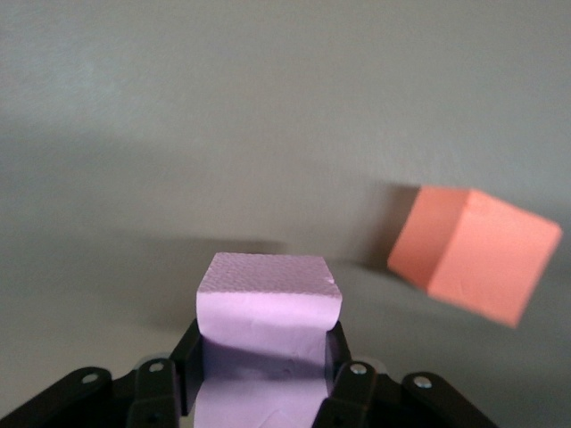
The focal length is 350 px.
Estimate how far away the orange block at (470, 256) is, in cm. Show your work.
Physical span ~ 6.3 cm
Edges: (450, 302), (496, 198)
Span in the image = sqrt((496 - 450)**2 + (302 - 198)**2) = 114 px
Distance = focal length * physical span / span in the image = 350 * 6.3 / 114 = 19.3 cm
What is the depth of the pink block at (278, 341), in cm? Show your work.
Physical span ~ 4.9 cm
Edges: (205, 340), (324, 342)
Span in the image = sqrt((324 - 205)**2 + (342 - 340)**2) = 119 px
Distance = focal length * physical span / span in the image = 350 * 4.9 / 119 = 14.4 cm
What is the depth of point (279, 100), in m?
0.23
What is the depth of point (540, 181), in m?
0.25
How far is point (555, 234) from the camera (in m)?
0.19
